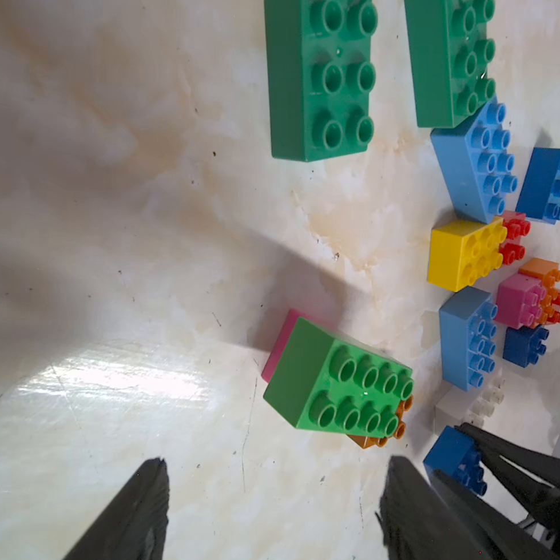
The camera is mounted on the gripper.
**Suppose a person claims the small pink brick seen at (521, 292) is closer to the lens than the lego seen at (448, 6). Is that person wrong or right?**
wrong

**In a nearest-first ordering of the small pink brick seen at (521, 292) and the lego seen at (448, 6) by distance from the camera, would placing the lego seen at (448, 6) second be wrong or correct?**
wrong

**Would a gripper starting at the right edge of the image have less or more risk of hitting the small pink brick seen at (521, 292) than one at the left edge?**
more

